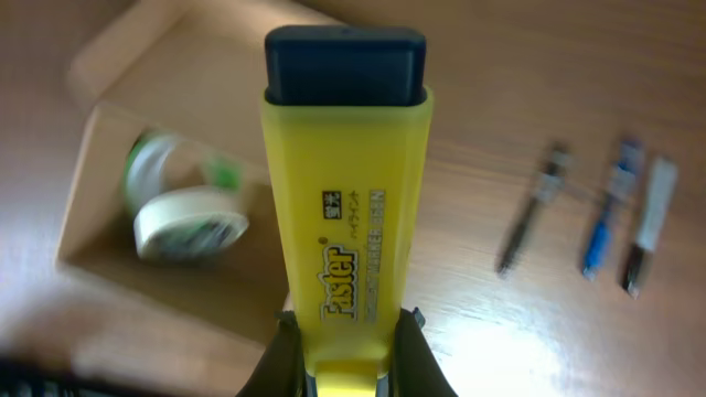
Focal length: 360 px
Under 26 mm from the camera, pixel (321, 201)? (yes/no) no
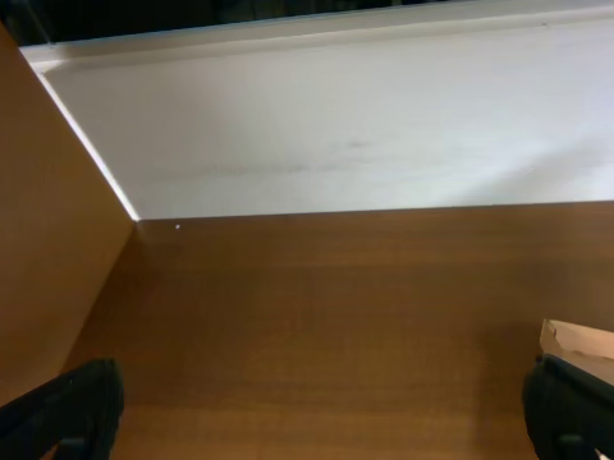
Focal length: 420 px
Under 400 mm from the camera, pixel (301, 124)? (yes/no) no
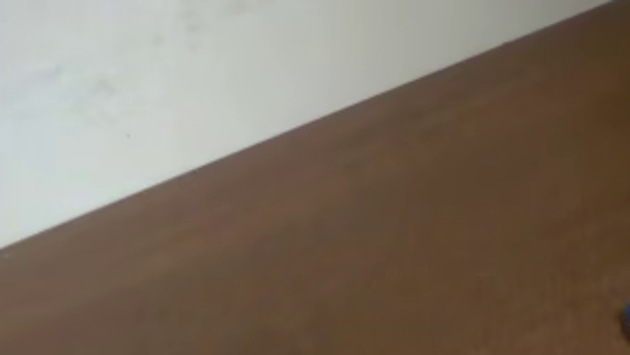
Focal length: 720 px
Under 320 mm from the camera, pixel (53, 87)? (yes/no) no
